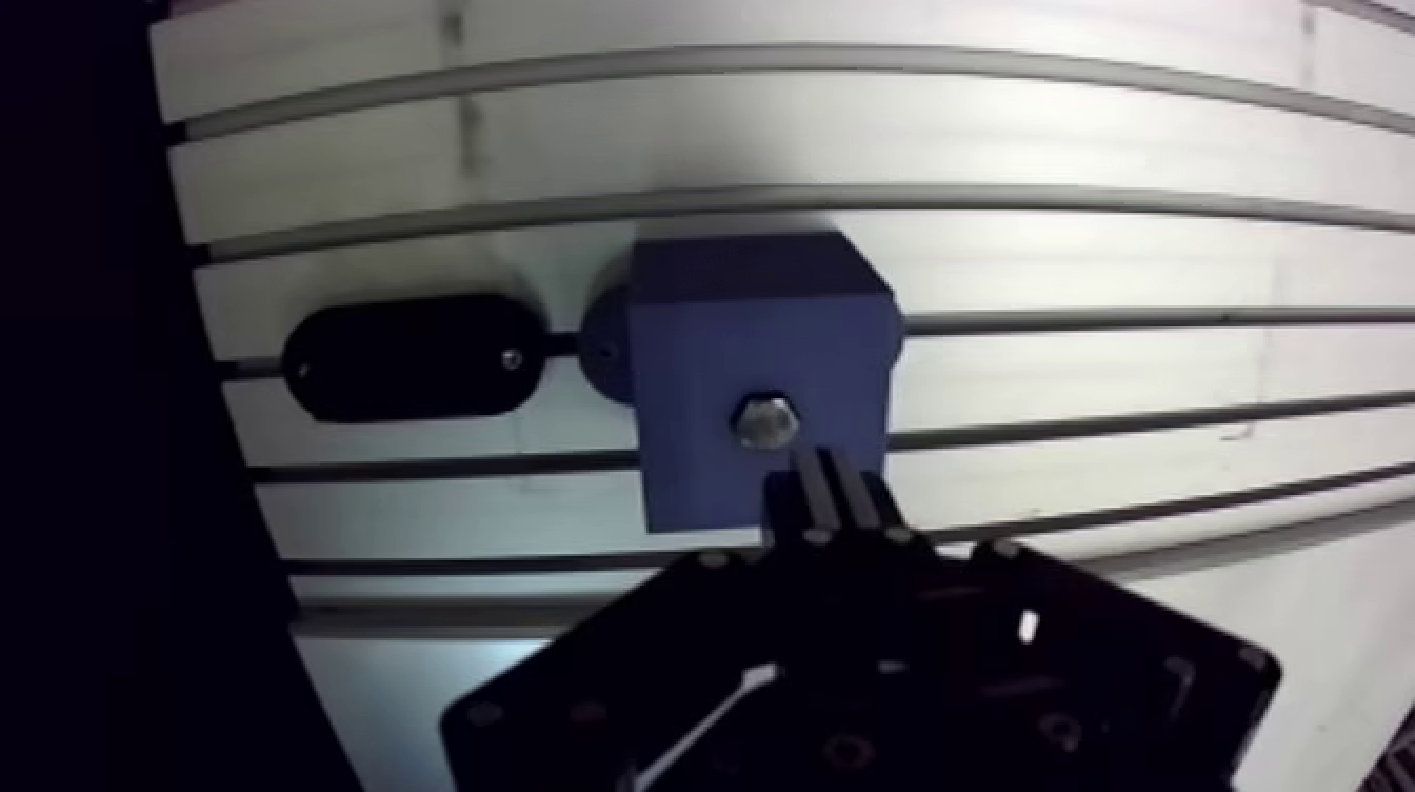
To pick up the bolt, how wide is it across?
Around 2.0 cm.
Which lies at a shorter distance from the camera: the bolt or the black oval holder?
The bolt.
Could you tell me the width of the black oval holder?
Around 4.4 cm.
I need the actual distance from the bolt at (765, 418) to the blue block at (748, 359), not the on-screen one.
Around 1.8 cm.
